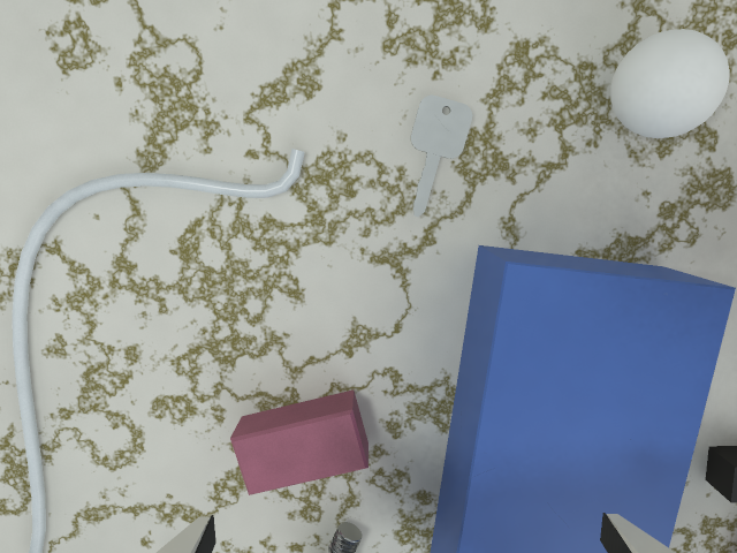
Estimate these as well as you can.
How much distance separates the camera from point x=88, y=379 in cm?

~26.1 cm

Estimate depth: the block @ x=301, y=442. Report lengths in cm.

~24.0 cm

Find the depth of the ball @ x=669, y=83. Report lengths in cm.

~19.5 cm

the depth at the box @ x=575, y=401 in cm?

~20.8 cm

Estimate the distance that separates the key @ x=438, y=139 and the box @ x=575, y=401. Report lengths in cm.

~12.9 cm

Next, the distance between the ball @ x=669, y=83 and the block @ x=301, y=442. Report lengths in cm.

~21.7 cm

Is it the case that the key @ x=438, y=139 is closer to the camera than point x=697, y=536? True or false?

true

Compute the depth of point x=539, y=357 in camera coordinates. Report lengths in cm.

~20.5 cm

